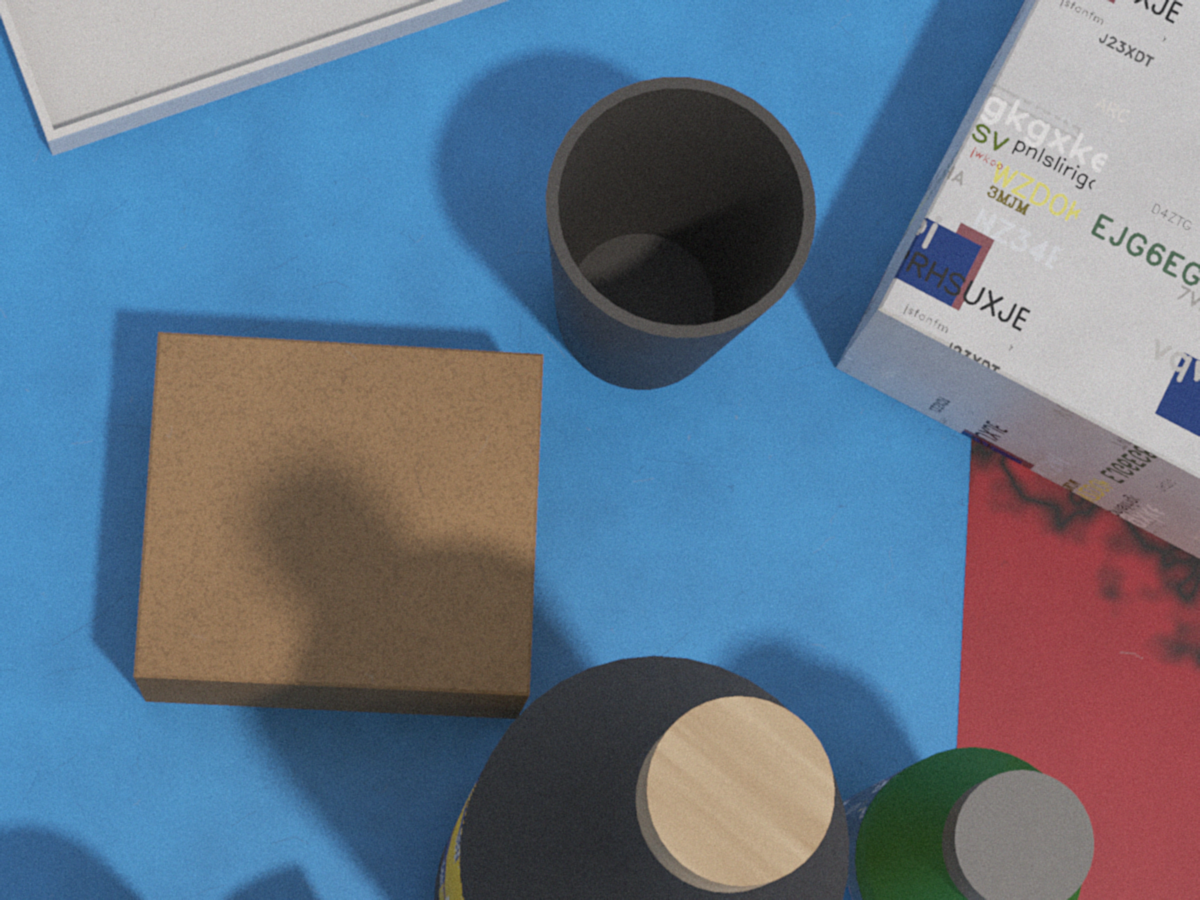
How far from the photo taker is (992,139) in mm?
733

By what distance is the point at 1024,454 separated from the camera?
2.525ft

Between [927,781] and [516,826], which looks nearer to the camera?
[516,826]

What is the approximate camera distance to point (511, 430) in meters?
0.72

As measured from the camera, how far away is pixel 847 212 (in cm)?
79.2

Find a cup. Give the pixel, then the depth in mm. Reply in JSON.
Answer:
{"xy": [672, 227], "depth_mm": 773}

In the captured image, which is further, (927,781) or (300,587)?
(300,587)

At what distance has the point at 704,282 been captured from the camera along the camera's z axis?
77.9 centimetres

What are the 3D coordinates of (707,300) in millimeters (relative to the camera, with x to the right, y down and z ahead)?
(29, -41, 778)

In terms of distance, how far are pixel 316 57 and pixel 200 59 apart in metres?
0.03

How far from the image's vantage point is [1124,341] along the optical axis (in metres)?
0.72

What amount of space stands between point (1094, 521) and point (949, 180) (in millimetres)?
111

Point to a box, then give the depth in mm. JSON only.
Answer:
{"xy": [340, 527], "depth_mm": 710}

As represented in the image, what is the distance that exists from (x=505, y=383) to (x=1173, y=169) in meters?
0.18

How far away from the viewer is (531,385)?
722mm

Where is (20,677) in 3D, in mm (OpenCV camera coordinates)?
(-151, 59, 744)

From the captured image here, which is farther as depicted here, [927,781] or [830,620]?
[830,620]

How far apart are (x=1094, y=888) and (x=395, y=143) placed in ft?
0.91

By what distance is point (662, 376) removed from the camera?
749 millimetres
